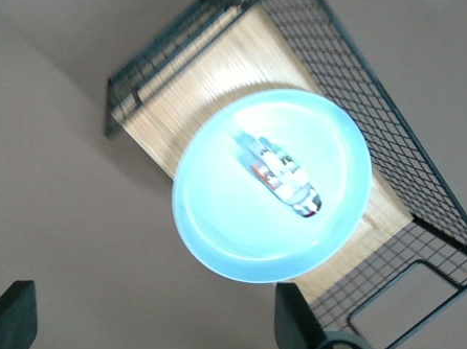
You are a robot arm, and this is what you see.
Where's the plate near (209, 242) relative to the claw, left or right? right
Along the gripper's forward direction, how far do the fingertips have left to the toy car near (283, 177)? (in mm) I'd say 177 millimetres.
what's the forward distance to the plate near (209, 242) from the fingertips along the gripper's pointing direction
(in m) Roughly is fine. Roughly 0.22 metres.
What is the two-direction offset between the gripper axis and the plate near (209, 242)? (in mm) To line the gripper up with the plate near (209, 242) in its own frame, it should move 37 millimetres to the right and 44 millimetres down.
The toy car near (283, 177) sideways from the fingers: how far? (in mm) 95 millimetres to the right to line up with the toy car near (283, 177).
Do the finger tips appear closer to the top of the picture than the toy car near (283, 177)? No.
